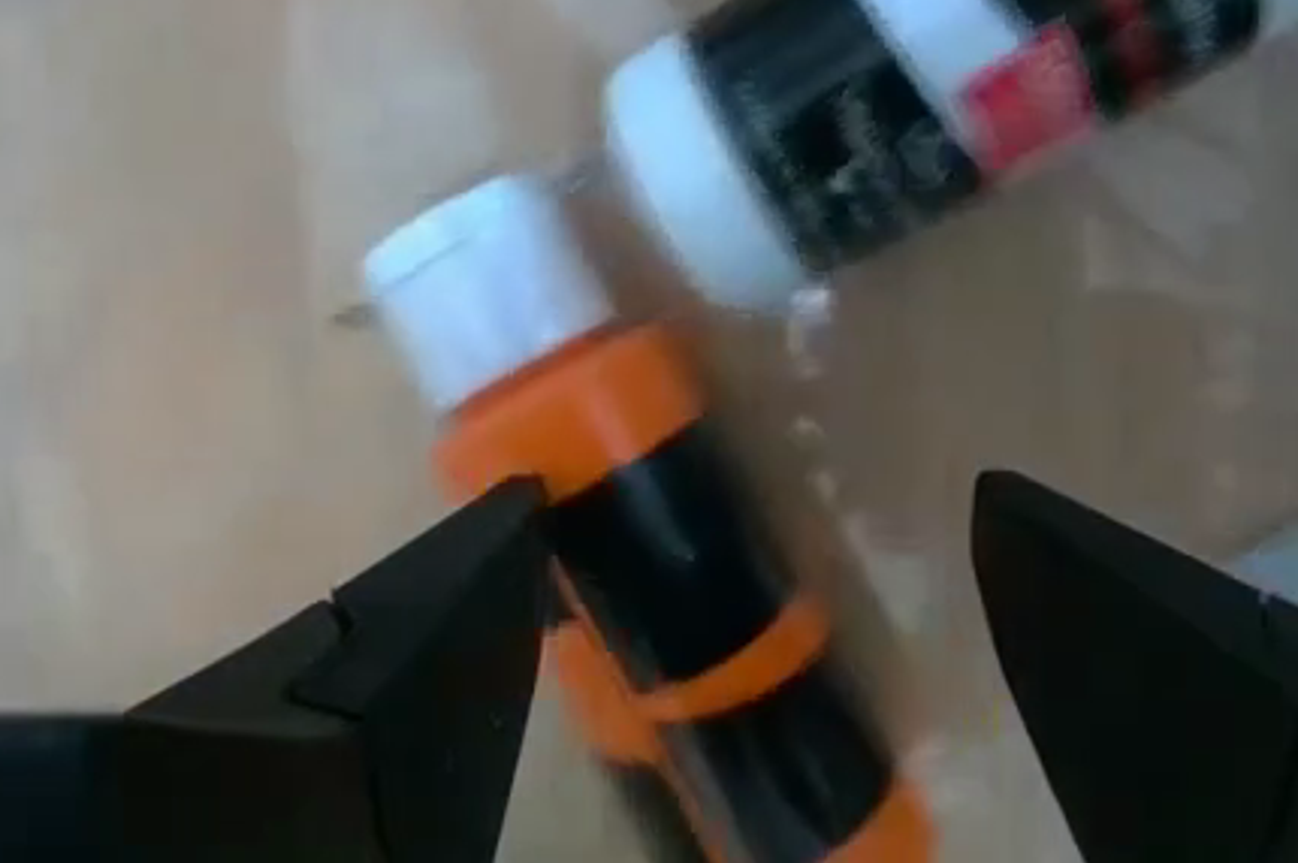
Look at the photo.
Does the cap seen at x=484, y=285 measure less than 1 centimeter in width? (Y/N)
N.

Left or right: which way does the orange paint bottle travel to reach the cap seen at x=484, y=285 in this shot?
Left.

Image-space vertical direction needed to move the orange paint bottle onto the cap seen at x=484, y=285: up or down?
Up.

